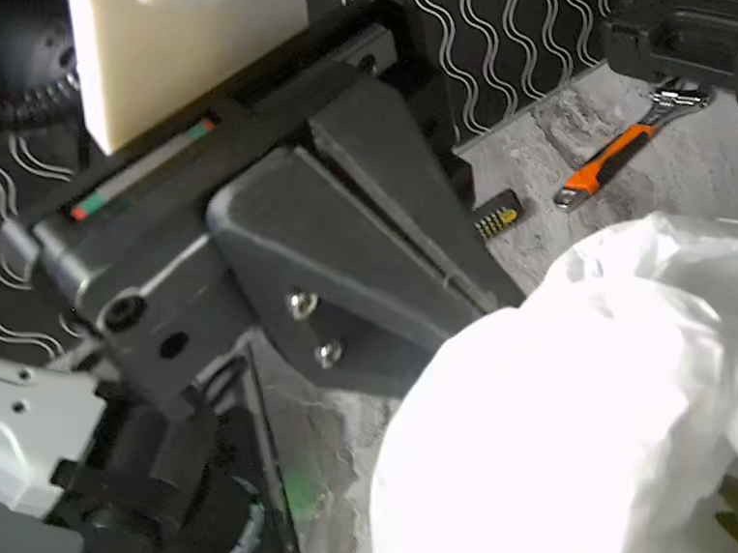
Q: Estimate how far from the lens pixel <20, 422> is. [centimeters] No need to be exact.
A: 41 centimeters.
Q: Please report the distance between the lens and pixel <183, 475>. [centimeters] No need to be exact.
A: 45 centimeters.
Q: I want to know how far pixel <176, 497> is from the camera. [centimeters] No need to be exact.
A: 44 centimeters.
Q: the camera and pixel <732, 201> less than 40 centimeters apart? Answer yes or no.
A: No.
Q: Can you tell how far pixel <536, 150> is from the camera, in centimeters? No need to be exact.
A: 65 centimeters.
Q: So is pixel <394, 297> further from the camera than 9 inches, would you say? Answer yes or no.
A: No.
